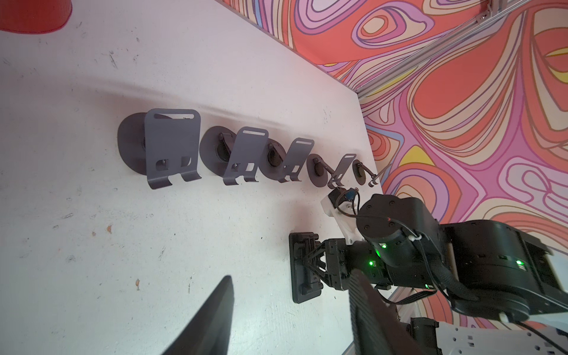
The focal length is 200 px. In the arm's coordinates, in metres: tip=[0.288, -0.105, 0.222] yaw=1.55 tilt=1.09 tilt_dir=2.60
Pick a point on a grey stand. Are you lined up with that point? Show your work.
Grey stand: pixel (172, 136)
Spot straight below the gripper: (163, 274)
Offset right in the image ≈ -0.036 m (measured in the arm's xy plane; from this camera angle, the point appears right of the landing spot)
Offset up in the image ≈ 0.134 m
Image right, in the arm's axes = (cos(yaw), sin(yaw)) = (cos(1.55), sin(1.55)) = (0.021, 1.000)
Image up, in the arm's axes = (-sin(yaw), cos(yaw)) = (-1.000, 0.021)
Move = offset right * image right + offset up * image up = -0.036 * (0.021, 1.000) + 0.134 * (-1.000, 0.021) = (-0.135, -0.033) m
Target = tip + move = (0.288, -0.105) + (-0.135, -0.033) = (0.153, -0.138) m
Distance to move = sqrt((-0.135)^2 + (-0.033)^2) = 0.139 m
Lined up (within 0.02 m)? 0.139 >= 0.02, so no
